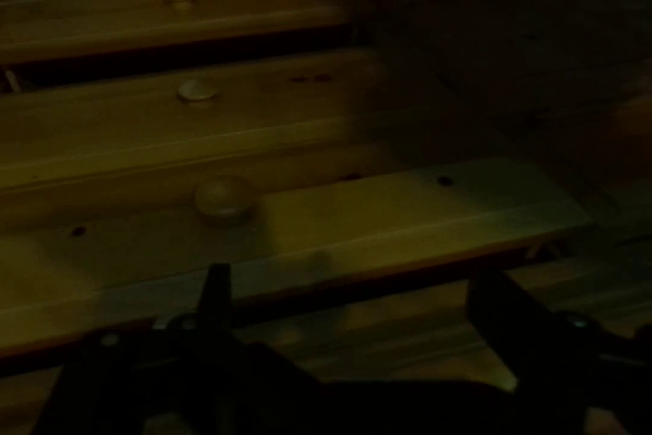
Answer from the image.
the round brown wooden knob near (224, 195) physical width: 5 cm.
camera range to the round brown wooden knob near (224, 195): 33 cm.
